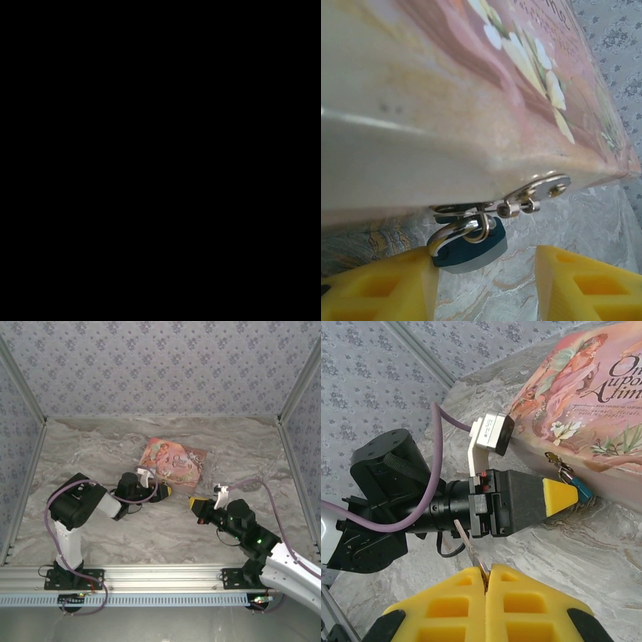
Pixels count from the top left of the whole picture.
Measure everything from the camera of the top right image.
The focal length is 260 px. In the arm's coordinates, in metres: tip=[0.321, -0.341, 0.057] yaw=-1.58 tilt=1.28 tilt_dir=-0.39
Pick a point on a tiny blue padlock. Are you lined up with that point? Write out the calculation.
Tiny blue padlock: at (470, 248)
Going straight down, the gripper lands at: (412, 273)
Offset right in the image ≈ -0.015 m (measured parallel to the ground, though from here the point appears right of the landing spot)
Offset up in the image ≈ -0.002 m
Image right, in the arm's axes = (cos(yaw), sin(yaw)) = (cos(-1.58), sin(-1.58)) = (-0.009, -1.000)
Image up, in the arm's axes = (-sin(yaw), cos(yaw)) = (1.000, -0.009)
Move = offset right · image right + offset up · image up = -0.015 · (-0.009, -1.000) + (-0.002) · (1.000, -0.009) = (-0.002, 0.015) m
Target = tip + move = (0.321, -0.341) + (-0.002, 0.015) = (0.319, -0.326) m
Distance to move = √((-0.002)² + 0.015²) = 0.015 m
Lined up (within 0.02 m)? 0.015 < 0.02, so yes
